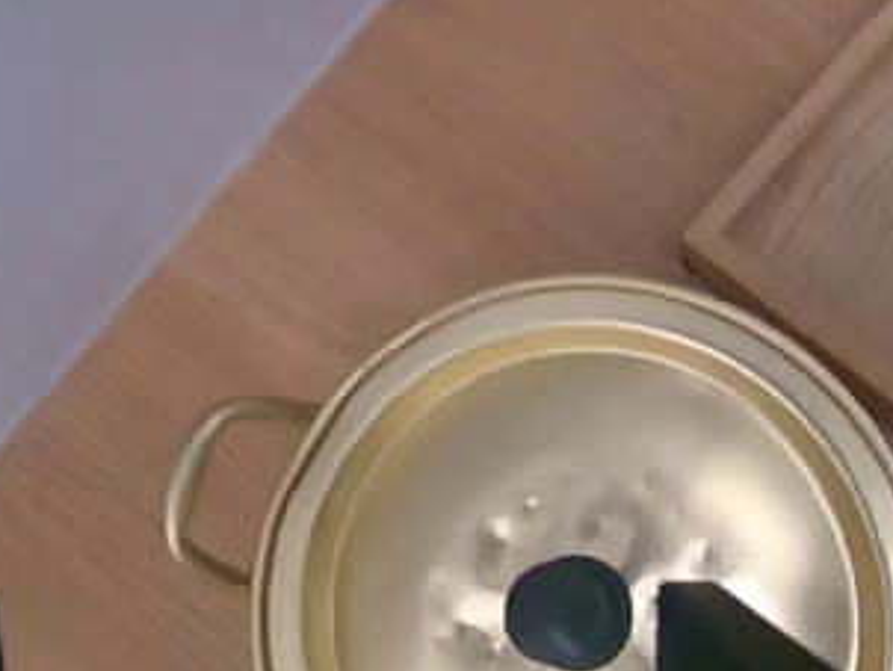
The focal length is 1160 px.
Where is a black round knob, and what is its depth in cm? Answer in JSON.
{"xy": [569, 607], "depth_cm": 25.8}
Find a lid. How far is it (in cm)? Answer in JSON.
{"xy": [569, 444], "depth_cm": 29.4}
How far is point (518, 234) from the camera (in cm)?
38.9
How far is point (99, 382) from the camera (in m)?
0.416
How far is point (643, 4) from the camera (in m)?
0.396
